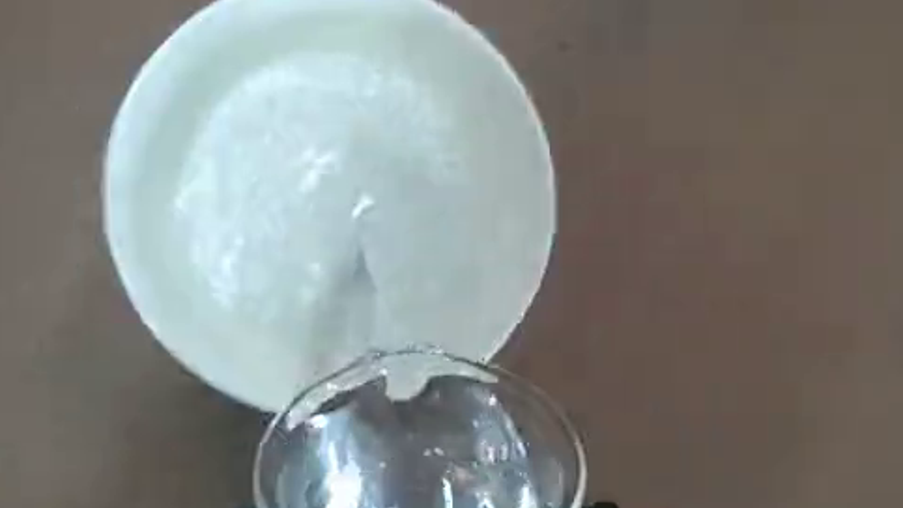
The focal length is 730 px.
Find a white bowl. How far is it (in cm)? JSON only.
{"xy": [329, 163], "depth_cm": 20.4}
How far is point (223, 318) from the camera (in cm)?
19.5
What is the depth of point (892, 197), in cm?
28.8
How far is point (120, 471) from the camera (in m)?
0.23
